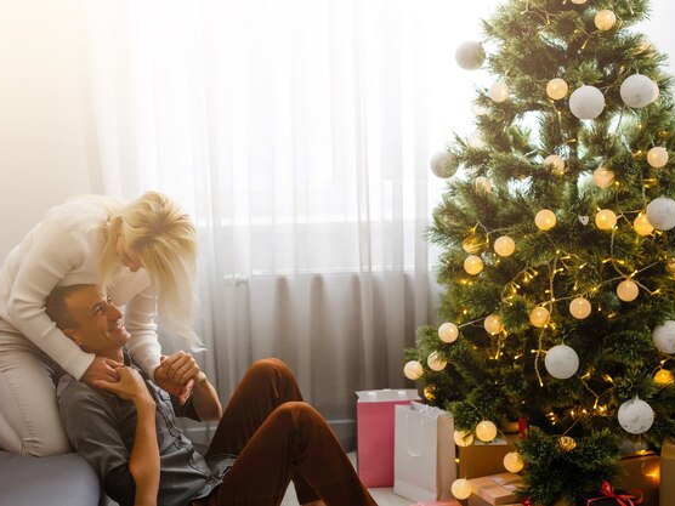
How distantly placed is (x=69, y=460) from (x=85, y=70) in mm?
1461

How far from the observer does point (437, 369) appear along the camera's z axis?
240 cm

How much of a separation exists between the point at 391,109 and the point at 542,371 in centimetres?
109

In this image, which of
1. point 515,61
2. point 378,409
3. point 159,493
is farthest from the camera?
point 378,409

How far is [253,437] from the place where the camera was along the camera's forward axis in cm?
197

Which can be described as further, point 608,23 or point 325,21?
point 325,21

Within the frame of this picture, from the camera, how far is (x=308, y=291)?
299 centimetres

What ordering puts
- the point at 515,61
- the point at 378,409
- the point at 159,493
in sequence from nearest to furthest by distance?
the point at 159,493 < the point at 515,61 < the point at 378,409

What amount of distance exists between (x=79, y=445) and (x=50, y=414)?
0.36 feet

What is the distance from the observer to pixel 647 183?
218 cm

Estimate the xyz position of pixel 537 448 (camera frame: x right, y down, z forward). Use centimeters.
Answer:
(54, 53, 223)

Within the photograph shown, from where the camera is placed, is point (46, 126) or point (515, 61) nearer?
point (515, 61)

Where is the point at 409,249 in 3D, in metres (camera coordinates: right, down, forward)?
(0.27, -0.01, 3.06)

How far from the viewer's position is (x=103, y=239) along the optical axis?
75.9 inches

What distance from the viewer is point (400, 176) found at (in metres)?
2.95

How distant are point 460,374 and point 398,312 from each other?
61cm

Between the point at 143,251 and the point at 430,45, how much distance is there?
4.75 ft

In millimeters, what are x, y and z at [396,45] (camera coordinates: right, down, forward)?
(205, -724, 2873)

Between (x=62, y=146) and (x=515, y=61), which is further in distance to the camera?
(x=62, y=146)

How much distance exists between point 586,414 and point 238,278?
129 cm

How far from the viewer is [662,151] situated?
2.12 m

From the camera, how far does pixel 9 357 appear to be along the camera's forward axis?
6.24ft

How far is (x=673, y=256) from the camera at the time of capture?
2.24 m
